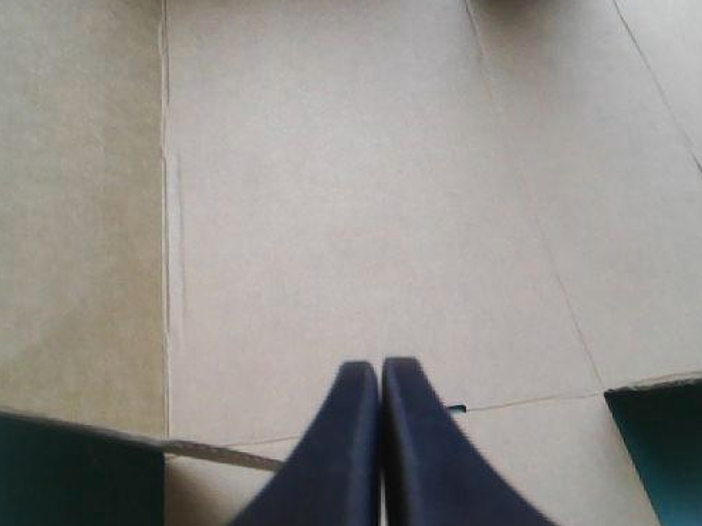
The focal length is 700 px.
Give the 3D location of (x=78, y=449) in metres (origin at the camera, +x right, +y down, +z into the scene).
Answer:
(-0.101, 0.069, 0.270)

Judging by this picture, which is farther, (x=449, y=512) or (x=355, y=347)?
(x=355, y=347)

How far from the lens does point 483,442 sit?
275 millimetres

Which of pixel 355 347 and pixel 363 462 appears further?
pixel 355 347

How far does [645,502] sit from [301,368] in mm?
140

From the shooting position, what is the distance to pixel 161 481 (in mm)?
265

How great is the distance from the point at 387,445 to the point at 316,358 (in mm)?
192

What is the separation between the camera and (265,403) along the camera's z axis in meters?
0.279

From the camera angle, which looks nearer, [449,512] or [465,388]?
[449,512]

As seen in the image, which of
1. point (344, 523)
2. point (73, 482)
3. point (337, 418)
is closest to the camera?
point (344, 523)

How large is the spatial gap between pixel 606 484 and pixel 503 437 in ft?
0.135

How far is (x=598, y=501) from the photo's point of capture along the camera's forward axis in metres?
0.273

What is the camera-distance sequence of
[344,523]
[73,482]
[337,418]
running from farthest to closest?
[73,482]
[337,418]
[344,523]

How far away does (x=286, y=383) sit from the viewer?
0.930 feet

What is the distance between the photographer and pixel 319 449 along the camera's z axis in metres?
0.088

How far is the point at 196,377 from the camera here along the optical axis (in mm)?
283

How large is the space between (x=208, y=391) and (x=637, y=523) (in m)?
0.168

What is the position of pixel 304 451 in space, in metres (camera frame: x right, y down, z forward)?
(-0.006, 0.023, 0.088)

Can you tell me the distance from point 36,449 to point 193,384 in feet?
0.196

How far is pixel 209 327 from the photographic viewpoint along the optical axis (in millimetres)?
294

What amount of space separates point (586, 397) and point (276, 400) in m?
0.125

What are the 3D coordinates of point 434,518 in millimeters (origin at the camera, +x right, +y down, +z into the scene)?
(8, 26, 73)

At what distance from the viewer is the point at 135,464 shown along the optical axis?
0.879 feet
